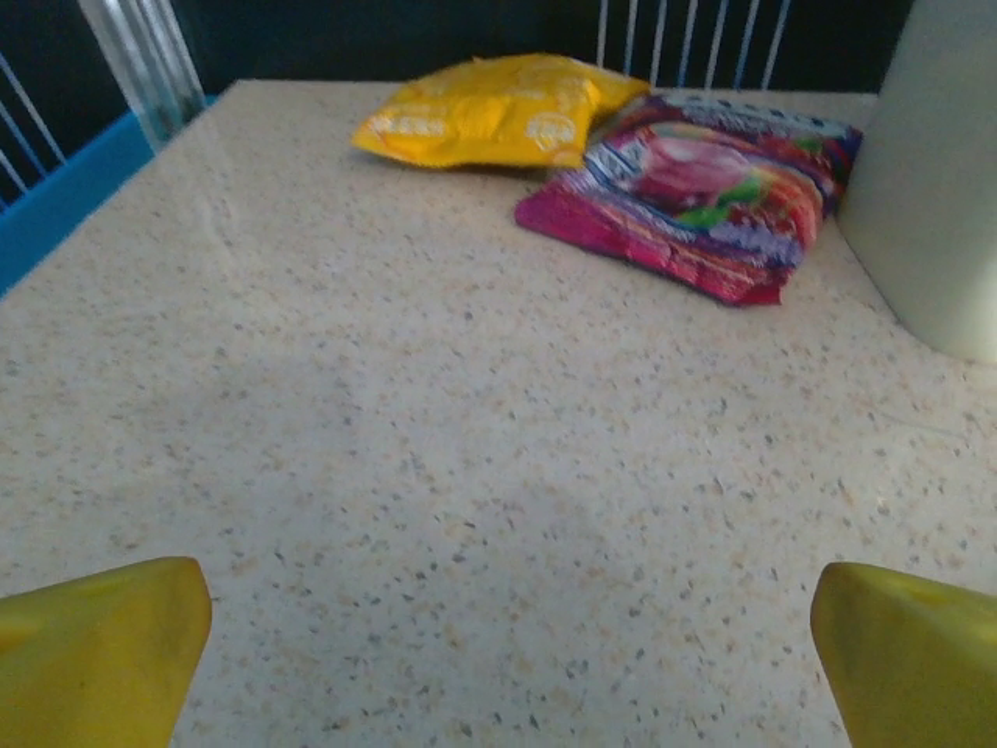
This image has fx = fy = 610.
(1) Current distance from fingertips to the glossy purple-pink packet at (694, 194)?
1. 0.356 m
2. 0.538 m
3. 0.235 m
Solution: 3
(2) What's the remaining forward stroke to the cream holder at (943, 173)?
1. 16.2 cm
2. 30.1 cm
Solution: 1
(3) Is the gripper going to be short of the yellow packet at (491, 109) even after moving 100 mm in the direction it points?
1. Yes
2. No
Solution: 1
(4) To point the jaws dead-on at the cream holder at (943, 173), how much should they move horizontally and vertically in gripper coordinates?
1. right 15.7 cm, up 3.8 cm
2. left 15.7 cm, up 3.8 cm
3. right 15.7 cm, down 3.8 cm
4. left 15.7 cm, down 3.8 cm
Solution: 1
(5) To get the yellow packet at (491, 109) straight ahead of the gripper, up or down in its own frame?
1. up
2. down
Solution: 1
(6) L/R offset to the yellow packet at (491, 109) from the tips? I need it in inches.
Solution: left 0.4 in
